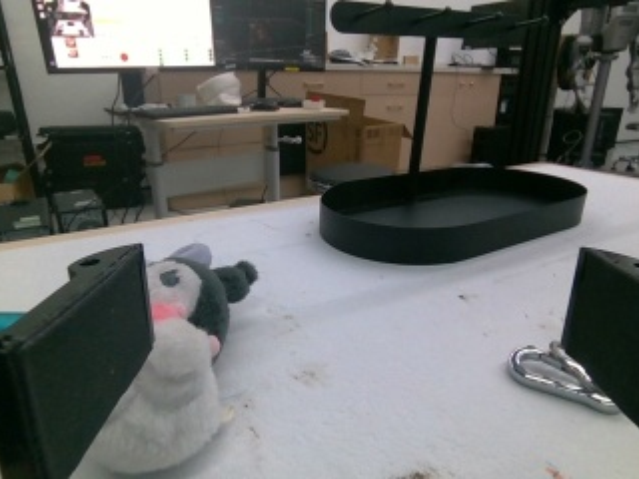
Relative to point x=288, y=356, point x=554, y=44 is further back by 1.1 m.
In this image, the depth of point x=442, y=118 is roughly 3.1 m.
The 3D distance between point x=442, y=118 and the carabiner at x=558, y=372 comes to 3.2 m.
